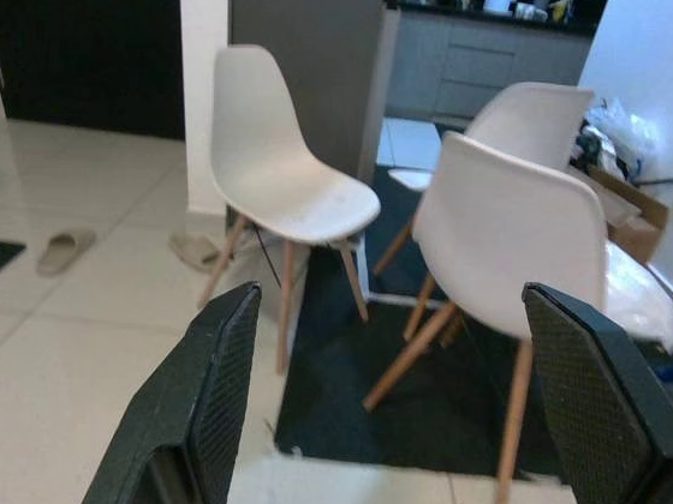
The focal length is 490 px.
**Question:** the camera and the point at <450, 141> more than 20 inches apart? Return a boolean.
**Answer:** true

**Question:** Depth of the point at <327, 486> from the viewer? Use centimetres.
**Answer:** 94.0 centimetres

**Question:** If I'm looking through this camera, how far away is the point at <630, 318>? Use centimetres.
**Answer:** 82.0 centimetres

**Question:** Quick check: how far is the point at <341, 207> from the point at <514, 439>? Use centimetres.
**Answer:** 61.0 centimetres

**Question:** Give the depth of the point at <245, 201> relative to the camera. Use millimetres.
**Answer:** 1101 millimetres

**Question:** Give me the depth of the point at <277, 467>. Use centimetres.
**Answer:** 96.1 centimetres

